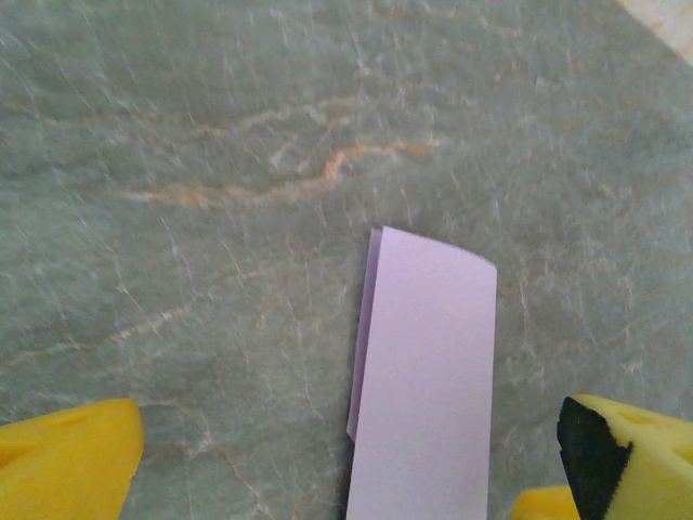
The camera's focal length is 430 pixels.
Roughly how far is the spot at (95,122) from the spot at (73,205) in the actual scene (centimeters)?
3.4 cm
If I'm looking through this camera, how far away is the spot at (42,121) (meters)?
0.155 m
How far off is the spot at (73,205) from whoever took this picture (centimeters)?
15.7 cm
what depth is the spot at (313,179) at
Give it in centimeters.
21.3 cm
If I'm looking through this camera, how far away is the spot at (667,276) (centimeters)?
40.9 cm
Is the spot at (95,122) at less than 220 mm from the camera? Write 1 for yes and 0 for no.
1
